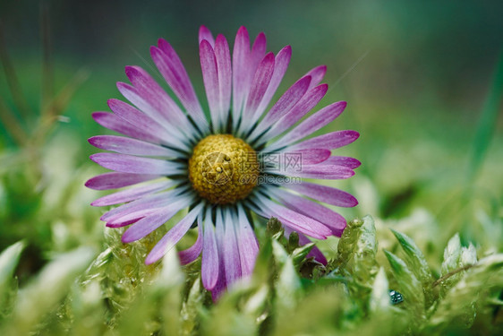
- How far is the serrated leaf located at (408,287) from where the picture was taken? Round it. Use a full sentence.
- The depth at the serrated leaf located at (408,287) is 5 cm.
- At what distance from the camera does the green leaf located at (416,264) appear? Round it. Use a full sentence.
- From where the picture was taken, the green leaf located at (416,264) is about 5 cm away.
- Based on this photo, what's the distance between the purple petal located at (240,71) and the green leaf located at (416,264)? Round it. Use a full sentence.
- The distance separating the purple petal located at (240,71) and the green leaf located at (416,264) is roughly 2 cm.
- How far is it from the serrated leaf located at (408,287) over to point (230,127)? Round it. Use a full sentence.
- Measured in 3D, the distance from the serrated leaf located at (408,287) to point (230,127) is 2 cm.
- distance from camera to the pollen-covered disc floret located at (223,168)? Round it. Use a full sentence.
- The distance from the camera to the pollen-covered disc floret located at (223,168) comes out to 5 cm.
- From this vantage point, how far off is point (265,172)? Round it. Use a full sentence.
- From where the picture was taken, point (265,172) is about 6 cm away.
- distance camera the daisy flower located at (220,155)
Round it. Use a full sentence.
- The camera sees the daisy flower located at (220,155) at a depth of 6 cm.
